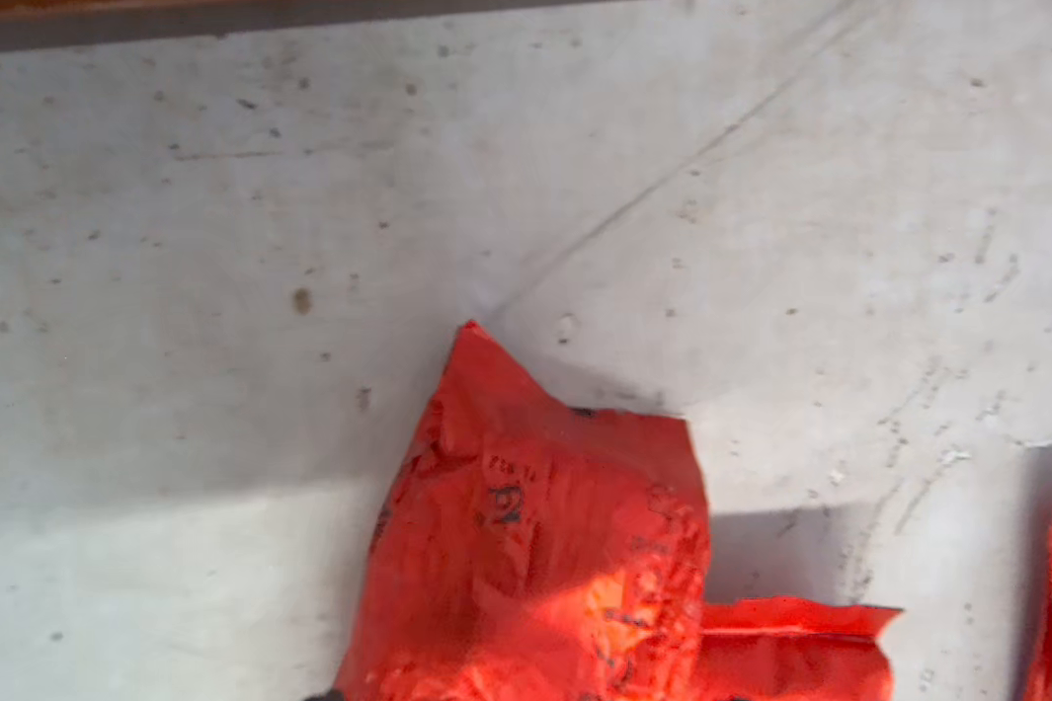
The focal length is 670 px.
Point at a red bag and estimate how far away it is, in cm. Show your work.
Pixel: (527, 629)
Edge pixels: (360, 603), (686, 685)
Apparent size = √((686 - 360)² + (685 - 603)²) = 336 px
True size ≈ 5.8 cm
Depth = focal length × true size / apparent size = 670 × 5.8 / 336 = 11.6 cm
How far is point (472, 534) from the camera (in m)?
0.11
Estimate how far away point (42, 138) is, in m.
0.11
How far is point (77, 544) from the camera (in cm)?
12.0
